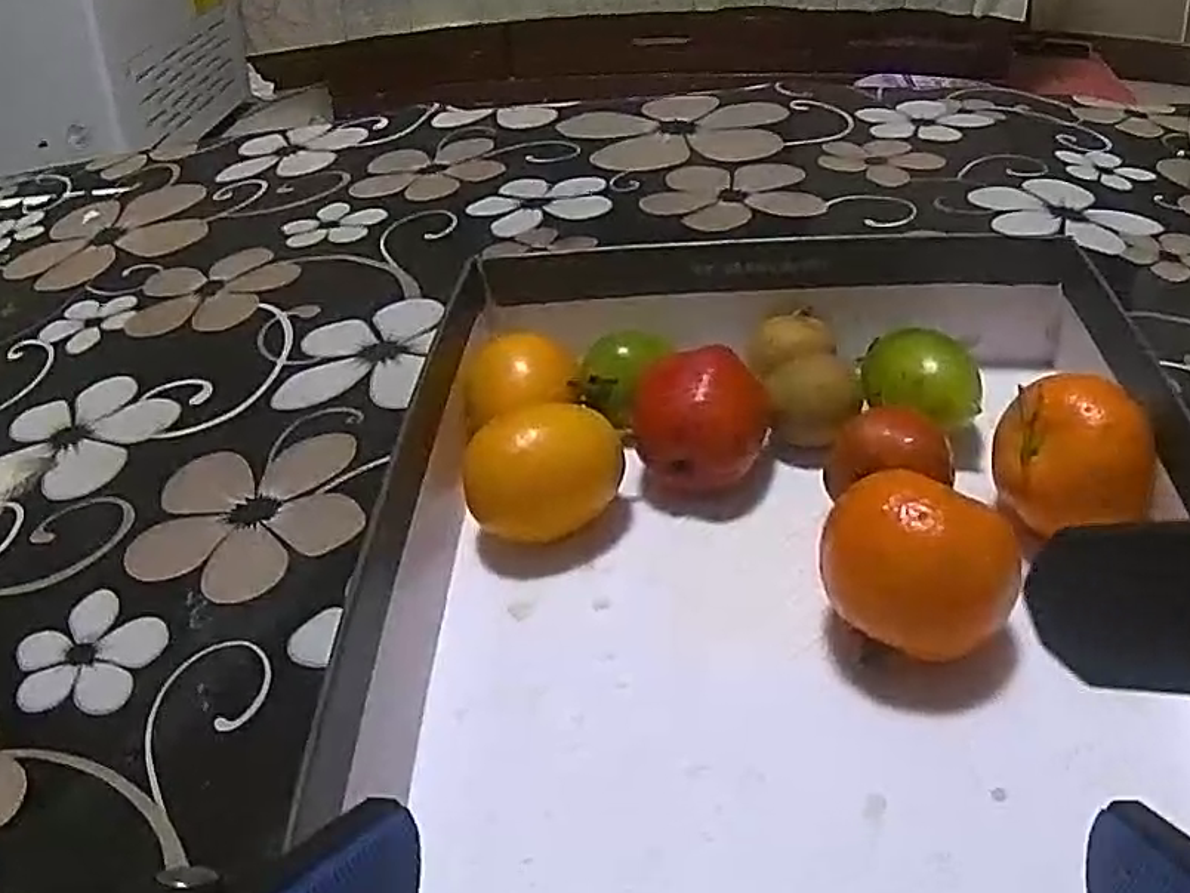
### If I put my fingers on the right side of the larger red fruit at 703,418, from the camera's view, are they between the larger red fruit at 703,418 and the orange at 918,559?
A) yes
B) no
A) yes

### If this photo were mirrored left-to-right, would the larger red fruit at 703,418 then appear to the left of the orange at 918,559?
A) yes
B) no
B) no

